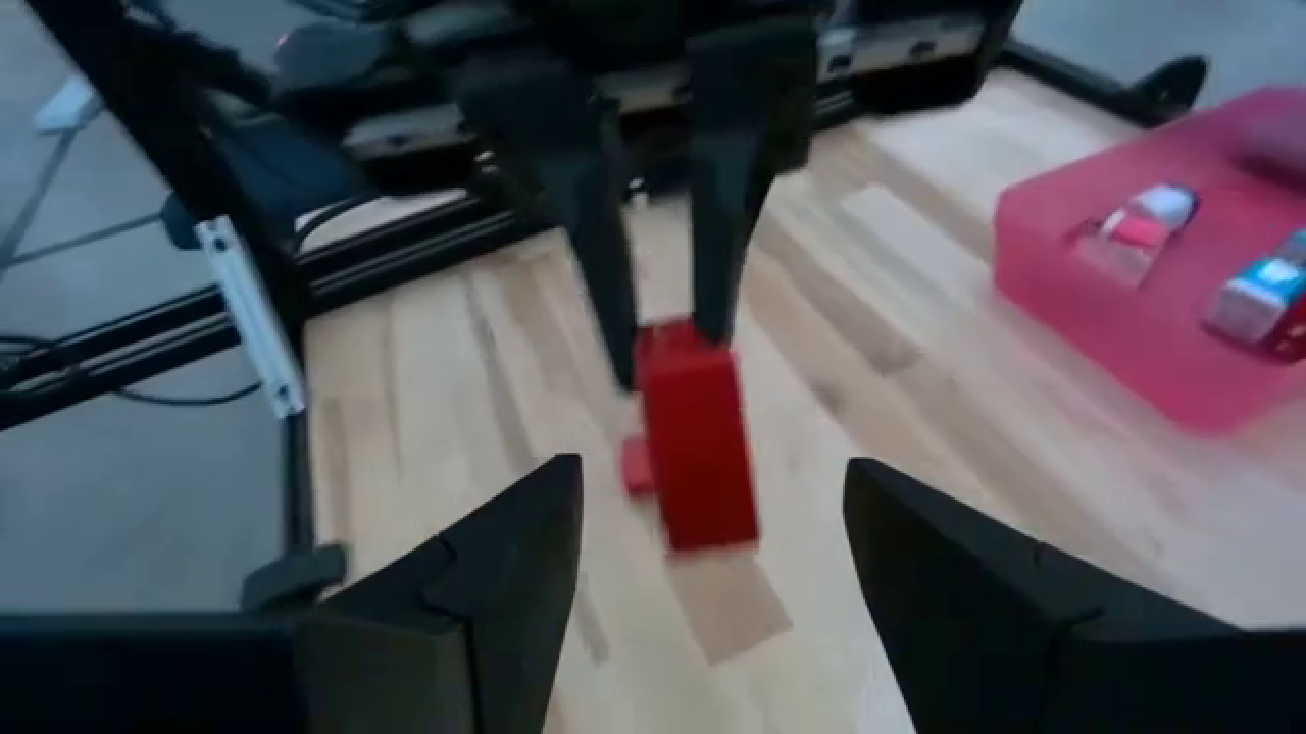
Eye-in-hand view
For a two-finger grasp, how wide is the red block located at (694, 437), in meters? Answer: 0.021 meters
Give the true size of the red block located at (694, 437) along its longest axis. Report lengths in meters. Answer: 0.054 meters
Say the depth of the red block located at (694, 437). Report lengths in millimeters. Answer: 151 millimeters
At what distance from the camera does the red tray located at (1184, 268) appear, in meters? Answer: 0.453 meters
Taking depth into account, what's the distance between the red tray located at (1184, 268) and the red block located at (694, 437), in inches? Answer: 18.8 inches
